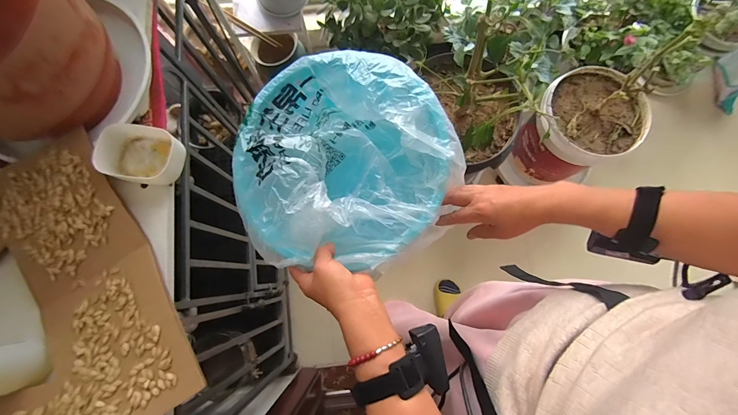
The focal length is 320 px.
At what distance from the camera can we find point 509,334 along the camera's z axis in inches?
15.79

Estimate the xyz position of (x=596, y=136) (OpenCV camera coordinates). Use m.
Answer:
(0.671, -0.210, 0.948)

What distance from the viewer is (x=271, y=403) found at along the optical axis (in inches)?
37.08

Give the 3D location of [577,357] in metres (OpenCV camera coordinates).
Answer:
(0.198, 0.142, 0.305)

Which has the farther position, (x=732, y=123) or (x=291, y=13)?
(x=732, y=123)

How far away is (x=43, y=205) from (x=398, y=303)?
85.4cm

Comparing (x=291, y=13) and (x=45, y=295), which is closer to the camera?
(x=45, y=295)

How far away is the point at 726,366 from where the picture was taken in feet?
0.579

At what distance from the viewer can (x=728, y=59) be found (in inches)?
47.43

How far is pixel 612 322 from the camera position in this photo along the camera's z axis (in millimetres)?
315

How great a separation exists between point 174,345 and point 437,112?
43.4 cm

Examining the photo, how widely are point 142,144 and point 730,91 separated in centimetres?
194.1

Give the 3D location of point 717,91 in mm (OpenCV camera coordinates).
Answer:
(1370, -456, 1263)

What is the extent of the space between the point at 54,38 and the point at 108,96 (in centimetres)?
13.1

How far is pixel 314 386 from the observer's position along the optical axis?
1.153 m

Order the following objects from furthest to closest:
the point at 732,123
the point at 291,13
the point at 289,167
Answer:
the point at 732,123, the point at 291,13, the point at 289,167

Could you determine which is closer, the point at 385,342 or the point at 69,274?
the point at 385,342

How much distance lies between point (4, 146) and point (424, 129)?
0.600 meters

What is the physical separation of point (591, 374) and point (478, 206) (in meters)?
0.222

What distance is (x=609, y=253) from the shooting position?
41.0 cm

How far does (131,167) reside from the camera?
18.57 inches

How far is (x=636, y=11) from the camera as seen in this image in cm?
102.1

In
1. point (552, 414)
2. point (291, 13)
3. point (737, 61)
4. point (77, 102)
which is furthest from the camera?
point (737, 61)
